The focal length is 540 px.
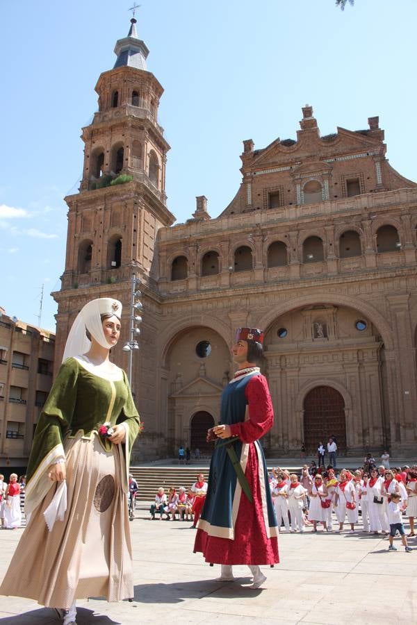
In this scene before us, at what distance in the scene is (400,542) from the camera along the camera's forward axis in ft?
32.1

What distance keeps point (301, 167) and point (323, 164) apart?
1197mm

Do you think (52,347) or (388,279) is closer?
(388,279)

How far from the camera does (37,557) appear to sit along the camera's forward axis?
152 inches

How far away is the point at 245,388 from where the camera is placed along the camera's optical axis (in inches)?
210

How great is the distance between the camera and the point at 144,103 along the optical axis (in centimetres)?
3128

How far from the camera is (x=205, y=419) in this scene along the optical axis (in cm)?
2800

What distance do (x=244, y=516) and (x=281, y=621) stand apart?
1.29 meters

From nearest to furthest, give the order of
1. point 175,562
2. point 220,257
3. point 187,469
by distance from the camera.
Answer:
point 175,562 < point 187,469 < point 220,257

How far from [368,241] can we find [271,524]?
893 inches

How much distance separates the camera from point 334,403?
26016 millimetres

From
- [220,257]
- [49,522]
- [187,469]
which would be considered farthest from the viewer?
[220,257]

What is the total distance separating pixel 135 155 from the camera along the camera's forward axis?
2992 cm

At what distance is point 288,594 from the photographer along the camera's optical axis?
457 centimetres

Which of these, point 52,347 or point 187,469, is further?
point 52,347

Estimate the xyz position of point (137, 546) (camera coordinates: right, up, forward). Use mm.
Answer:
(-1143, -3752, 8711)

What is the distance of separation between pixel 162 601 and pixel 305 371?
74.8 ft

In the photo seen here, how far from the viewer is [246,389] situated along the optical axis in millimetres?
5312

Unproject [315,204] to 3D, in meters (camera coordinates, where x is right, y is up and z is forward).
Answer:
(5.44, 5.47, 27.50)

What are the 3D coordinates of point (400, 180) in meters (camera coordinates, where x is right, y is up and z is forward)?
(9.82, 6.77, 27.75)

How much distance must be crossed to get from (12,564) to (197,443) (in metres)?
24.6

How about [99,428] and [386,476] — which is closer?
[99,428]

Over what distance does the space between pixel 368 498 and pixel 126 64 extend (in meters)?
28.3
